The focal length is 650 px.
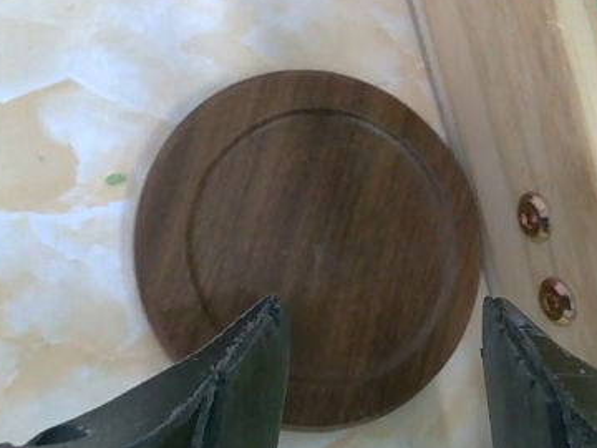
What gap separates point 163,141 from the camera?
158mm

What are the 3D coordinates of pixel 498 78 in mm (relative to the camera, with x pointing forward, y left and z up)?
(156, -49, 36)

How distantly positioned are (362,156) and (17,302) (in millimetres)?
86

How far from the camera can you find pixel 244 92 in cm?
16.0

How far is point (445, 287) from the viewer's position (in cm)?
16.9

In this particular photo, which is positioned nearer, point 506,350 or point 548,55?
point 506,350

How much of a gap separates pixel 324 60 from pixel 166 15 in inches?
1.61

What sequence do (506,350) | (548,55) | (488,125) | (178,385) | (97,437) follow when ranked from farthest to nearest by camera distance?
(488,125) > (548,55) > (506,350) > (178,385) > (97,437)

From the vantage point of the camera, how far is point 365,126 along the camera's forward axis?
168mm

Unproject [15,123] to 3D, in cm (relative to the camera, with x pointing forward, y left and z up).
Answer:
(15.0, 6.1, 2.2)

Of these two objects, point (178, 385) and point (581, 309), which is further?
point (581, 309)

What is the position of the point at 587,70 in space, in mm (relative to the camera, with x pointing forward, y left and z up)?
(134, -63, 33)

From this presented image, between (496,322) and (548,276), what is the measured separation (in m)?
0.04

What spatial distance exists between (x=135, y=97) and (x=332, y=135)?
48 mm

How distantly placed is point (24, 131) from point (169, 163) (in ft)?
0.10

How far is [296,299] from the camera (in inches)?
6.21

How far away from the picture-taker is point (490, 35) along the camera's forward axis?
0.509ft

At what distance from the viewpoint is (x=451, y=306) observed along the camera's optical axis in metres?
0.17

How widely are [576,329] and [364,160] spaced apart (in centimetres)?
6.8

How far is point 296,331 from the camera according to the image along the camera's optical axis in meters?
0.16

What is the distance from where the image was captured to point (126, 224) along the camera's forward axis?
15.4cm

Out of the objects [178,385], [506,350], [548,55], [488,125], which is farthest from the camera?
[488,125]

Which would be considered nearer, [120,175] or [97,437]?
[97,437]
